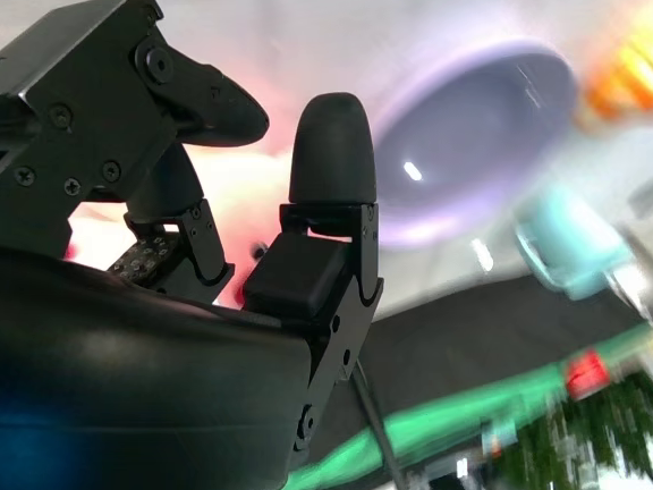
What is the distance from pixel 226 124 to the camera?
0.105m

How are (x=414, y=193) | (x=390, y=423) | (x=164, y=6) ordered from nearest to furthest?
(x=164, y=6)
(x=414, y=193)
(x=390, y=423)

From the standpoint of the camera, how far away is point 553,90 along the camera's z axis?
32.9 cm

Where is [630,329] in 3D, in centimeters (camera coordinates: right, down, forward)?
(68.4, 19.0, 100.3)

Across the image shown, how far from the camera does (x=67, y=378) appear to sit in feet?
0.175

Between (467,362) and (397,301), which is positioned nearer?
(397,301)

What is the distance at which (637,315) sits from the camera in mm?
1026

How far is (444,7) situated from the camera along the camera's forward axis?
0.852 ft

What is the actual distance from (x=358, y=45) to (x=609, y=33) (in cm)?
21.8

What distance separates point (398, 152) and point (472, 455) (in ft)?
4.268

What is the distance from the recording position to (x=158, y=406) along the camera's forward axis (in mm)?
62

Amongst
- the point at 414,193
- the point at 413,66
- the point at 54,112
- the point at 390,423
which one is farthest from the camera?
the point at 390,423

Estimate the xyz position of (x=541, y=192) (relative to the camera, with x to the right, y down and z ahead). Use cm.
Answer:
(24.0, -5.9, 49.8)

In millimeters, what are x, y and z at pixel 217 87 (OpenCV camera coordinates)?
(-25, -36, 101)

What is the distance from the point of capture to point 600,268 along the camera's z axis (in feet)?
1.532

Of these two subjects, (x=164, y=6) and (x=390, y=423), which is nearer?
(x=164, y=6)

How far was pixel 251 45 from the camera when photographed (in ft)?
0.751

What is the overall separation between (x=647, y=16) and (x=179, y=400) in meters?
0.432

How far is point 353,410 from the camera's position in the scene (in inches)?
31.83

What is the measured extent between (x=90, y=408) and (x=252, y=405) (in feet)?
0.092

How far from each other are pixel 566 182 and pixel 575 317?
0.607m
